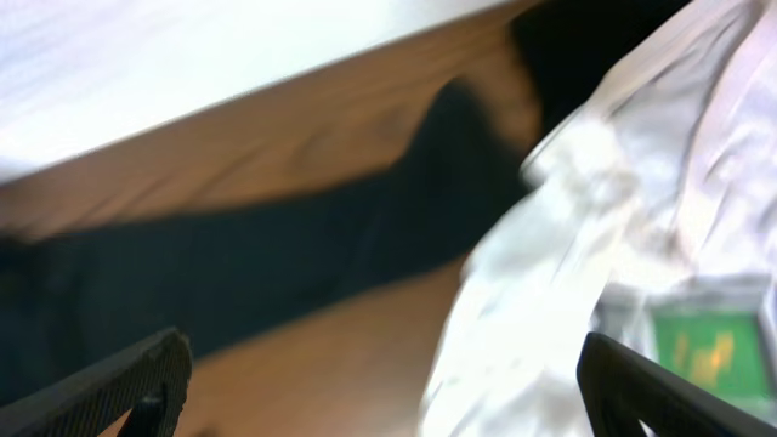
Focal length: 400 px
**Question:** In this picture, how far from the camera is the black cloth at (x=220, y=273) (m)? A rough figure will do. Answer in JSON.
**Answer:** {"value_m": 0.39}

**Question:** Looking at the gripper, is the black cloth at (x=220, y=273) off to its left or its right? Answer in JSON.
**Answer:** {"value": "left"}

